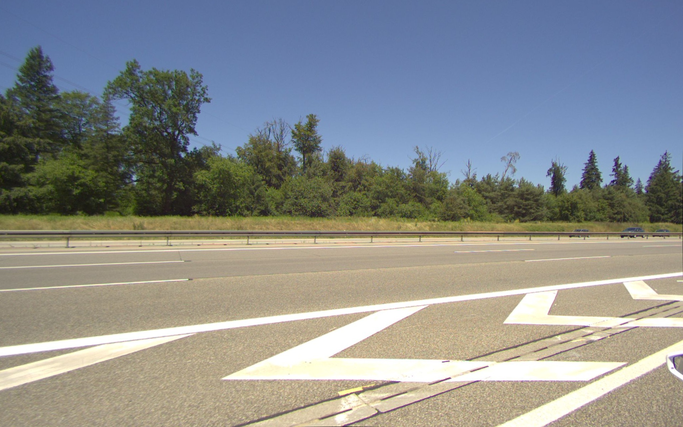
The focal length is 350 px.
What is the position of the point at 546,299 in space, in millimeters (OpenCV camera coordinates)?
(3739, 1472, 6462)

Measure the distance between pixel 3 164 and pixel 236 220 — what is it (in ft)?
104

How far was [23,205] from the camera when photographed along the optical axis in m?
48.5

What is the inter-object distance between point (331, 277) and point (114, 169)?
56.5 metres

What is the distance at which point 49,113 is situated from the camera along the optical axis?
192ft

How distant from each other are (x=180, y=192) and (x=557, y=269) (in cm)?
6140

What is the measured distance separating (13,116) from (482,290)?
220 feet

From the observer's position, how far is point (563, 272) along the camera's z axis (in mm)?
9554

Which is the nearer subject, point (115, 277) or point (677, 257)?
point (115, 277)

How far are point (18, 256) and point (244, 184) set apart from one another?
52.4 metres

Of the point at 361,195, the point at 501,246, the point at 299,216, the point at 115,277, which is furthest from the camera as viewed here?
the point at 361,195

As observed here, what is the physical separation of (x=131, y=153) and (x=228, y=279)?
61.6 meters

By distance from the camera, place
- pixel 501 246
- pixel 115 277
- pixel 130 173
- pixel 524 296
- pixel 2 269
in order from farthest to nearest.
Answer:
1. pixel 130 173
2. pixel 501 246
3. pixel 2 269
4. pixel 115 277
5. pixel 524 296

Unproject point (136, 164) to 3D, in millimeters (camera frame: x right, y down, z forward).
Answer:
(-34072, -8163, 57442)

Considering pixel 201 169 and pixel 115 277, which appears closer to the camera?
pixel 115 277

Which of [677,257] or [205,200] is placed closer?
[677,257]

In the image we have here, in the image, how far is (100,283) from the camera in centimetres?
745

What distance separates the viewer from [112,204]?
63.6 meters

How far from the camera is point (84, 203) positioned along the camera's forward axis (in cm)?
4938

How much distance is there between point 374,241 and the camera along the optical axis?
19844 millimetres

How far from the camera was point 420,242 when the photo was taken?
1983 cm

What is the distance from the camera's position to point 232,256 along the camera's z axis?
490 inches

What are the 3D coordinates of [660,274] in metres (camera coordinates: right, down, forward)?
(8.62, 1.52, 9.53)
